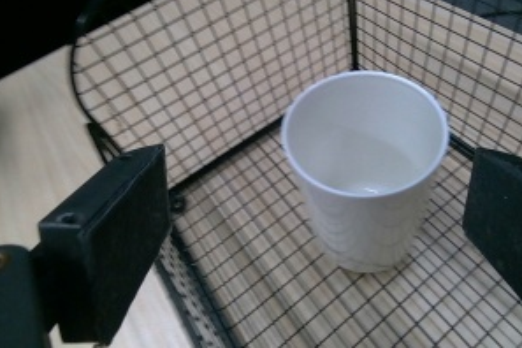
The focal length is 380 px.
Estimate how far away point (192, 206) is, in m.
0.291
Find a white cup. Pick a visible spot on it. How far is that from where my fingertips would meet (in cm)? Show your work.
Where the fingertips would meet: at (309, 159), depth ≈ 11.2 cm
White cup: at (366, 122), depth ≈ 22.0 cm
Forward = object depth - fingertip depth = 22.0 - 11.2 = 10.8 cm
Right of the fingertips ≈ 4.2 cm
Down from the fingertips ≈ -1.5 cm
Straight-line distance = √(forward² + right² + down²) = √(10.8² + 4.2² + (-1.5)²) = 11.7 cm
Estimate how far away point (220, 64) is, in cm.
40.0
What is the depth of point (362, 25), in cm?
39.4
